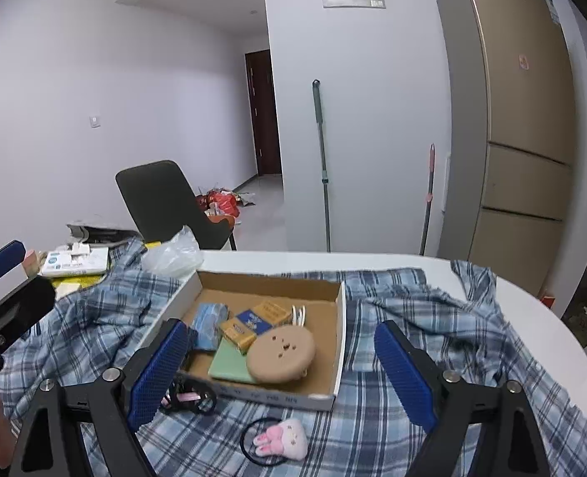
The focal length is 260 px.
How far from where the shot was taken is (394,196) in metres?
1.306

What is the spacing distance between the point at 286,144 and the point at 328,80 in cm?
42.7

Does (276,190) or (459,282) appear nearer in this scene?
(459,282)

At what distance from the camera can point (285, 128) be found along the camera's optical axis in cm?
129.5

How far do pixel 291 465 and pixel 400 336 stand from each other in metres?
0.190

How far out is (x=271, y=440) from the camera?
17.7 centimetres

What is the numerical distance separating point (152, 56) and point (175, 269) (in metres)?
2.340

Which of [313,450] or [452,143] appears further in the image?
[452,143]

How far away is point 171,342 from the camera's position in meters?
0.088

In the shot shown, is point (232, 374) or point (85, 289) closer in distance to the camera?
point (232, 374)

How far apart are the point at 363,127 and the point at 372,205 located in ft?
1.402

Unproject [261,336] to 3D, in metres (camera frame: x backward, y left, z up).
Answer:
(-0.284, 0.037, -0.116)

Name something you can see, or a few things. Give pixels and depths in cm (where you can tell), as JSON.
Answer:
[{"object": "fridge", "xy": [516, 139]}, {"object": "shallow cardboard box", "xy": [340, 306], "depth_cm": 32.7}, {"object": "round tan puff", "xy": [282, 352], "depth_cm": 25.2}, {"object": "blue plaid shirt", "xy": [426, 319], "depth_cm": 30.1}, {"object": "pink bunny hair tie", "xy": [282, 433]}, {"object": "mop", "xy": [317, 105], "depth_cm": 118.4}]

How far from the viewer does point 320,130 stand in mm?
1238

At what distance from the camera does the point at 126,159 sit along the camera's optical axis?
5.340ft

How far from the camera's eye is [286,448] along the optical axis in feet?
0.547

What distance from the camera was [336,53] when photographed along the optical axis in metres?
1.042

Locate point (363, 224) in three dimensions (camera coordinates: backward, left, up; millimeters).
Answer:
(-1422, -401, 79)
